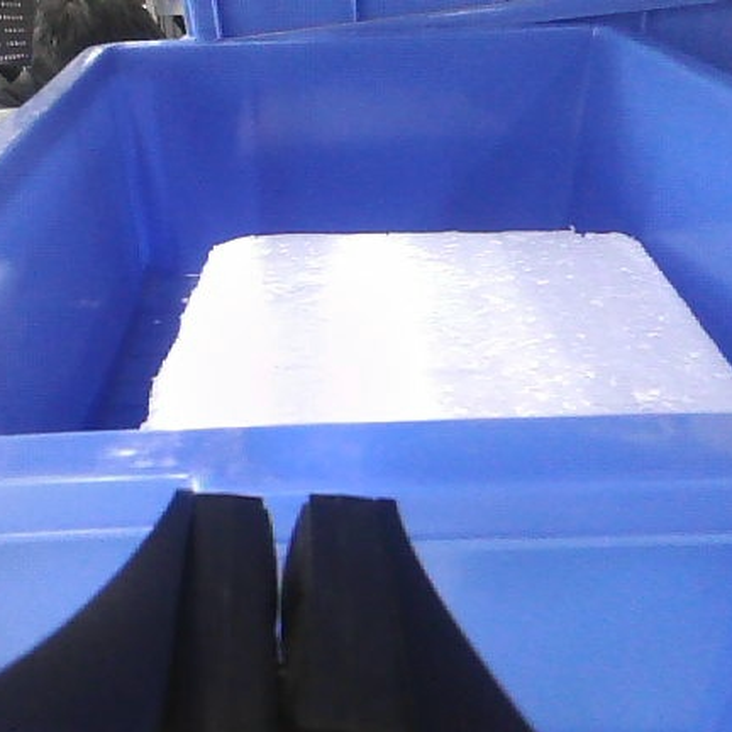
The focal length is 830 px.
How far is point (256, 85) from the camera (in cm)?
56.9
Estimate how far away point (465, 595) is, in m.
0.18
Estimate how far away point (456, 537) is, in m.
0.15
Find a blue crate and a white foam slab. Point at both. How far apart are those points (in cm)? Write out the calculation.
Blue crate: at (246, 460), depth ~ 15.4 cm
White foam slab: at (448, 324), depth ~ 38.9 cm
Difference in the image plane ~ 9.8 cm
Depth difference = 38.9 - 15.4 = 23.5 cm
Total distance = sqrt(difference in the image plane**2 + depth difference**2) = sqrt(9.8**2 + 23.5**2) = 25.5 cm
